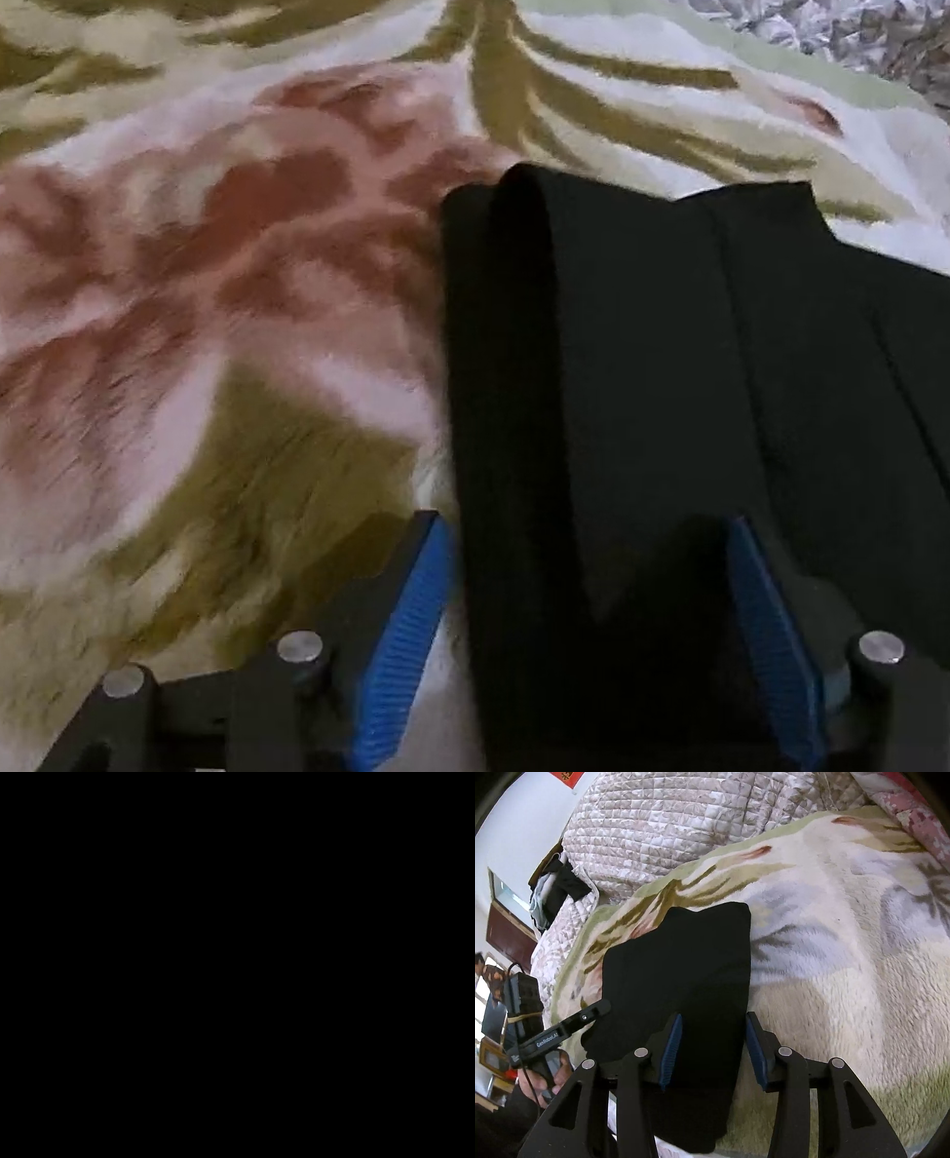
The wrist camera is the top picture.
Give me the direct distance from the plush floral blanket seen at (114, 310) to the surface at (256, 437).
Approximately 6.3 centimetres
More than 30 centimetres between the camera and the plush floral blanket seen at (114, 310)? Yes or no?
No
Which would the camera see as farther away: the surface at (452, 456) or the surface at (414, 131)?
The surface at (414, 131)
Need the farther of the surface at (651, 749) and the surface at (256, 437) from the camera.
The surface at (256, 437)
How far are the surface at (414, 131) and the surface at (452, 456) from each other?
Approximately 11.9 centimetres
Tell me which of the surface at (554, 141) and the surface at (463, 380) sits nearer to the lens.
The surface at (463, 380)
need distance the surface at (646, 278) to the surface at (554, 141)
Approximately 12.5 centimetres
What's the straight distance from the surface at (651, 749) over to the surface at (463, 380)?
Approximately 9.1 centimetres
